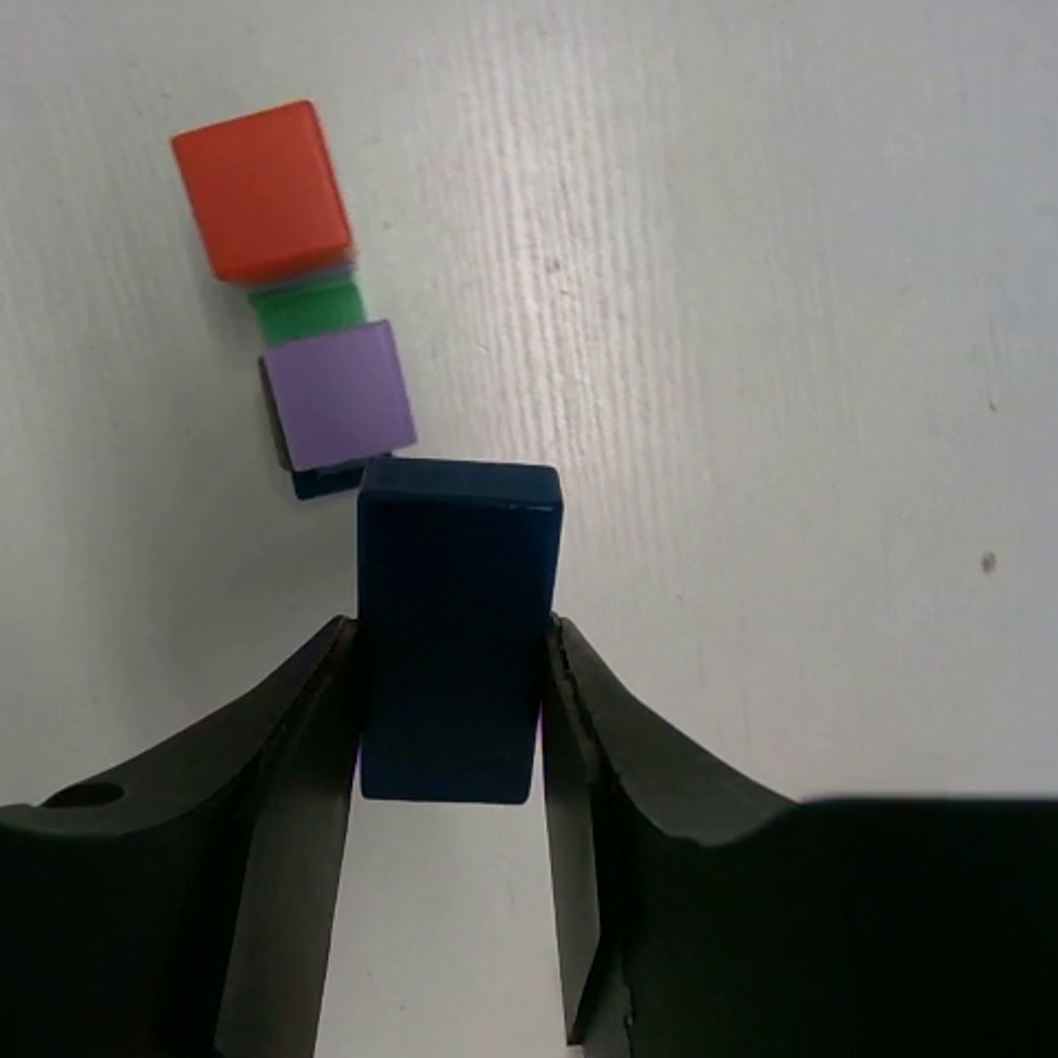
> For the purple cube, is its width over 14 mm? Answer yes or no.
Yes.
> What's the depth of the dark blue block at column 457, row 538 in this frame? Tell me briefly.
Somewhere near 135 mm.
